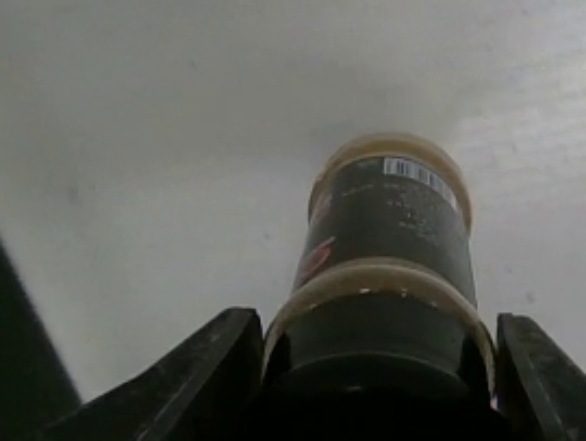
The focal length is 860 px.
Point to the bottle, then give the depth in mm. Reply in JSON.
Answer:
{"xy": [389, 227], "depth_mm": 157}

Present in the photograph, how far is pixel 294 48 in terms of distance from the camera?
0.804 ft

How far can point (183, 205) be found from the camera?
0.888ft

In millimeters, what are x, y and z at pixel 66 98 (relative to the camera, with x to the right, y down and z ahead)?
(-66, -36, 263)

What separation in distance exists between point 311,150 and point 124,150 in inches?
2.24

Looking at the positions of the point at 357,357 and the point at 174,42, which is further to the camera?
the point at 174,42

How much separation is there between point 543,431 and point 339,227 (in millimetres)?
78

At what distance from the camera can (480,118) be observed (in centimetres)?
24.3

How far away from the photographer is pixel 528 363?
0.366ft

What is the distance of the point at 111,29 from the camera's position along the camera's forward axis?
252 mm

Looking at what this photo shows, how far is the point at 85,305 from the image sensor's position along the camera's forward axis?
0.955 feet

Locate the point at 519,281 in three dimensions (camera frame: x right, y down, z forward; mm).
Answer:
(71, 19, 261)

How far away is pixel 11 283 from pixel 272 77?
0.360 feet

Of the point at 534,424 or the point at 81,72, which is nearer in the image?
the point at 534,424

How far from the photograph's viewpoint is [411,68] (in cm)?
24.1

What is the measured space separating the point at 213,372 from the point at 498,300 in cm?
16.8

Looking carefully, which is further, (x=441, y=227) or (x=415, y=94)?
(x=415, y=94)

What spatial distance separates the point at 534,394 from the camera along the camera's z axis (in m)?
0.100
